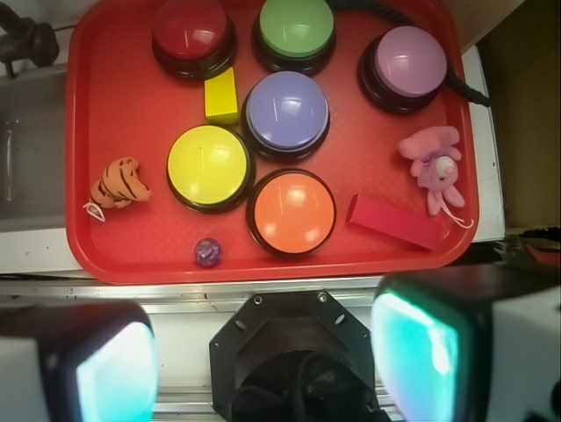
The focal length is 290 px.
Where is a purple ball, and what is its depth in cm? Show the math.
Position in the image: (208, 251)
Edges: (208, 238), (208, 267)
Size in the image = 267 − 238 = 29 px
True size ≈ 2.7 cm
Depth = focal length × true size ÷ size in the image = 290 × 2.7 ÷ 29 = 27.0 cm
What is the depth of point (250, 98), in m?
0.26
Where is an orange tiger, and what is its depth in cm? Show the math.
Position in the image: (119, 182)
Edges: (111, 162), (124, 206)
Size in the image = √((124 − 111)² + (206 − 162)²) = 46 px
True size ≈ 4.0 cm
Depth = focal length × true size ÷ size in the image = 290 × 4.0 ÷ 46 = 25.2 cm
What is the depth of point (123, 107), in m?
0.29
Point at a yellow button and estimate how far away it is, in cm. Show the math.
Position in the image: (209, 163)
Edges: (167, 169), (255, 169)
Size in the image = 255 − 167 = 88 px
True size ≈ 7.8 cm
Depth = focal length × true size ÷ size in the image = 290 × 7.8 ÷ 88 = 25.7 cm
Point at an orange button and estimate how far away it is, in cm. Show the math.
Position in the image: (291, 212)
Edges: (259, 244), (322, 181)
Size in the image = √((322 − 259)² + (244 − 181)²) = 89 px
True size ≈ 8.0 cm
Depth = focal length × true size ÷ size in the image = 290 × 8.0 ÷ 89 = 26.1 cm
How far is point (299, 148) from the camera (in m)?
0.26
